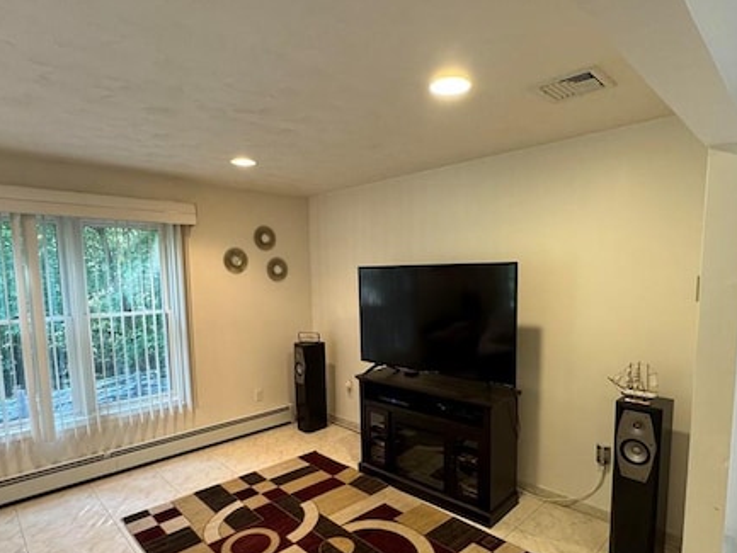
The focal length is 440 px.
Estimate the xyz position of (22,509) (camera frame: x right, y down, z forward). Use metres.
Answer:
(-2.25, 1.53, 2.78)

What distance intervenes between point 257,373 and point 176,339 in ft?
2.72

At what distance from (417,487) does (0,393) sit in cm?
279

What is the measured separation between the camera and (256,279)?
415 centimetres

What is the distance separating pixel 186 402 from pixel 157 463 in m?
0.52

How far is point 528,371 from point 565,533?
3.16 feet

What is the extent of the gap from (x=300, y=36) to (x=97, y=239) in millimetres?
2531

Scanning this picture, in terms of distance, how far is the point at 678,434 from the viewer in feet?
7.48

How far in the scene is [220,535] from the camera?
2433mm

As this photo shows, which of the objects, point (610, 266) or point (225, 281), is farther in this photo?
point (225, 281)

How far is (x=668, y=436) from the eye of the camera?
2168mm

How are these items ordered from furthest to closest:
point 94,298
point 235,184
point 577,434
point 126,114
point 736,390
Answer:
point 235,184 → point 94,298 → point 577,434 → point 126,114 → point 736,390

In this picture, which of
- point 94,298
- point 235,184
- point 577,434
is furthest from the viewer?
point 235,184

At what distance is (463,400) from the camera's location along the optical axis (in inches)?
104

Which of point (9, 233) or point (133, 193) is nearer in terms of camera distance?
point (9, 233)

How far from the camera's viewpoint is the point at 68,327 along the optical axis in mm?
3123

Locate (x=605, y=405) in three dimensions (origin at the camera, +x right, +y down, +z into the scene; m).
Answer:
(1.39, 0.77, 2.53)

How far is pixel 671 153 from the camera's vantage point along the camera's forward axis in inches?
91.9

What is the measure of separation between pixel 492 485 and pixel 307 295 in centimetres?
267

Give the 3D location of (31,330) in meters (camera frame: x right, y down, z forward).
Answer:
(-2.23, 0.38, 2.95)

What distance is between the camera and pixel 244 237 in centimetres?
407

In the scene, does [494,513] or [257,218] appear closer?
[494,513]

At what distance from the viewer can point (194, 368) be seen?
3.74 meters
